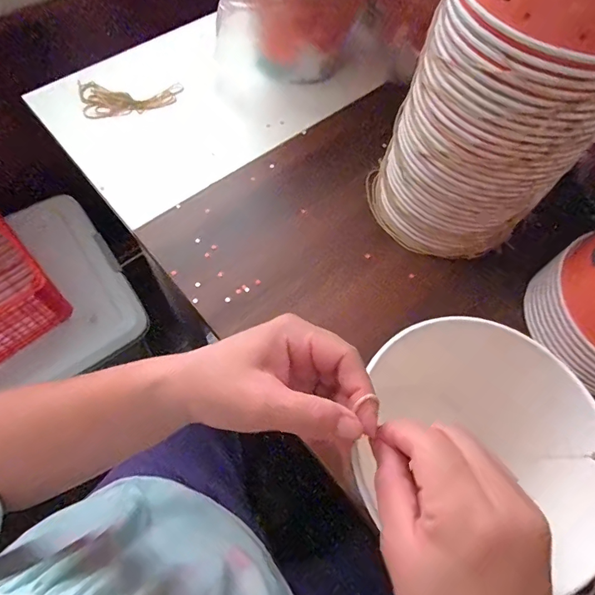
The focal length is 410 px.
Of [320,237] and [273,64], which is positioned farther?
[273,64]

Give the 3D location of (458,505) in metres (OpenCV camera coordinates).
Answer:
(0.066, 0.085, 0.171)

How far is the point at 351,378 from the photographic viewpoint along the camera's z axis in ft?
0.754

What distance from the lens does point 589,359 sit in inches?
15.56

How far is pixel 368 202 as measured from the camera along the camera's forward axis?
0.502 meters

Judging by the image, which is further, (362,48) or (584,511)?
(362,48)

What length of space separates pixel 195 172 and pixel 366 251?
1.112ft

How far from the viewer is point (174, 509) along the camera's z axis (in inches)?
18.37

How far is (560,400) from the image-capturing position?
0.273 m

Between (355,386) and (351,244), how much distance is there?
0.270 meters

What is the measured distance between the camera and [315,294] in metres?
0.451

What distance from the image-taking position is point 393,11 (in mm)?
555

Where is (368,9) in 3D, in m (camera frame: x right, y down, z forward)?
(0.093, -0.379, 0.543)

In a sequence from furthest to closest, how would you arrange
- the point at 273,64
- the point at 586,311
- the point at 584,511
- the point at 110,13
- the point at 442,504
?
the point at 110,13, the point at 273,64, the point at 586,311, the point at 584,511, the point at 442,504

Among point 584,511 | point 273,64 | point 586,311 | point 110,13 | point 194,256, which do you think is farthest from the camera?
point 110,13

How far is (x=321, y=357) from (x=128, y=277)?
79.1 centimetres

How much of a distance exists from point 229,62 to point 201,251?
283mm

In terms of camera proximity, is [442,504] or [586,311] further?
[586,311]

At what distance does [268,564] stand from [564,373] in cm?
38.2

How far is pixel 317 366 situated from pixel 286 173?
34.1 centimetres

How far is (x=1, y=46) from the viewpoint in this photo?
0.633 metres

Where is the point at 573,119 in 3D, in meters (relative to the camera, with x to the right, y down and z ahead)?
(0.200, -0.129, 0.306)

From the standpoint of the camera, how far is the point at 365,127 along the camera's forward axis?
55.3 cm
